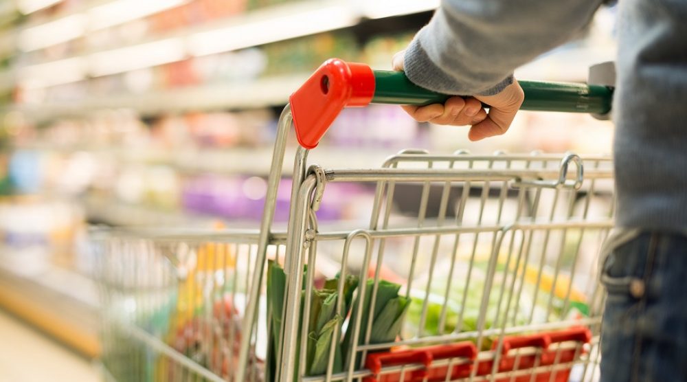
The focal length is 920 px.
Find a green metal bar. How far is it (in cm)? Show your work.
Location: (531, 88)
Opposite edges: (374, 91), (611, 99)
Span in the image = √((611 - 374)² + (99 - 91)²) = 237 px
Physical span ≈ 23.7 cm
Distance from the camera = focal length × physical span / span in the image = 920 × 23.7 / 237 = 92.0 cm
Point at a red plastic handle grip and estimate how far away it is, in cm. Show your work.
Location: (329, 97)
Opposite edges: (295, 129), (365, 64)
Span in the image = √((365 - 295)² + (129 - 64)²) = 96 px
Physical span ≈ 8.4 cm
Distance from the camera = focal length × physical span / span in the image = 920 × 8.4 / 96 = 80.5 cm
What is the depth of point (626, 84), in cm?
71.3
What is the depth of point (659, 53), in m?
0.694
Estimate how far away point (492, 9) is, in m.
0.718
